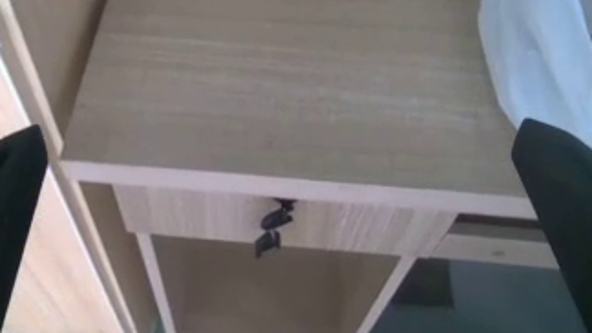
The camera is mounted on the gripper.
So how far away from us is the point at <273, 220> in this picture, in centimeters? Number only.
48.6
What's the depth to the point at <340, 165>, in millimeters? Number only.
458
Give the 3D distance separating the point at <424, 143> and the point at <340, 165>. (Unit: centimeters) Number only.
6.9
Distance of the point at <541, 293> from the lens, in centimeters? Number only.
120.7
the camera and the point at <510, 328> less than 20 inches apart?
no
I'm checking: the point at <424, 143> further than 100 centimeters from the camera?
no
